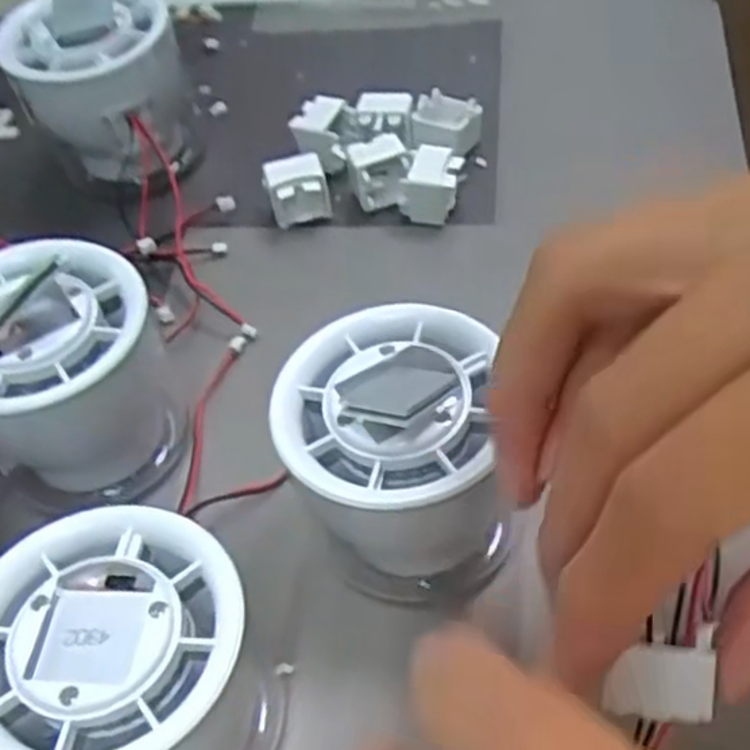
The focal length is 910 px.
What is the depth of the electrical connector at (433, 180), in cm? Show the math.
Edge pixels: (435, 146), (422, 224)
True span ≈ 2.8 cm
Span in the image = √((435 − 422)² + (224 − 146)²) = 79 px
Distance = focal length × true span ÷ span in the image = 910 × 2.8 ÷ 79 = 32.3 cm
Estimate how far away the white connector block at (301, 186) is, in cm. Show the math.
Edge pixels: (289, 157), (304, 224)
True span ≈ 2.4 cm
Span in the image = √((304 − 289)² + (224 − 157)²) = 69 px
Distance = focal length × true span ÷ span in the image = 910 × 2.4 ÷ 69 = 31.7 cm
